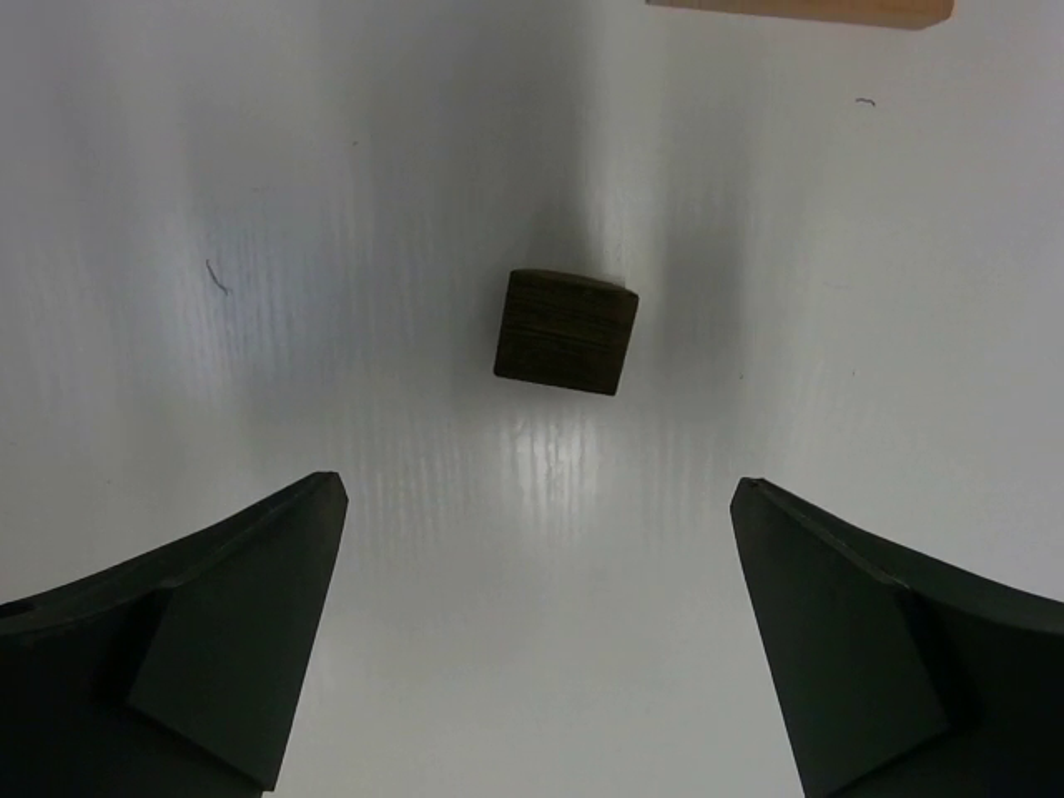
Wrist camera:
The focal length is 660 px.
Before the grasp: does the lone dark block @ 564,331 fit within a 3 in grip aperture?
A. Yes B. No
A

